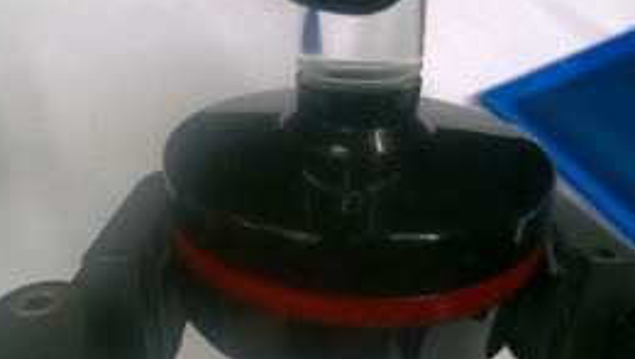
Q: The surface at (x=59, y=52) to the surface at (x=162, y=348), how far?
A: Approximately 19.2 centimeters.
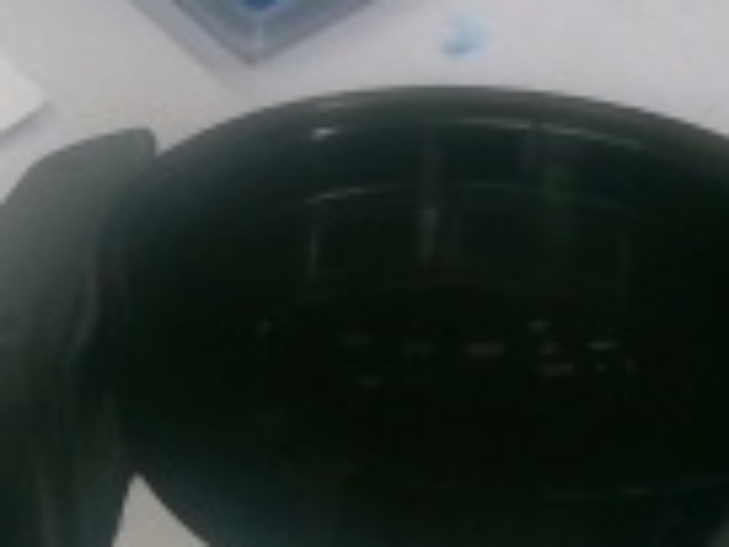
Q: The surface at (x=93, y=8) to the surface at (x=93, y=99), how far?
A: Approximately 2.5 centimeters.
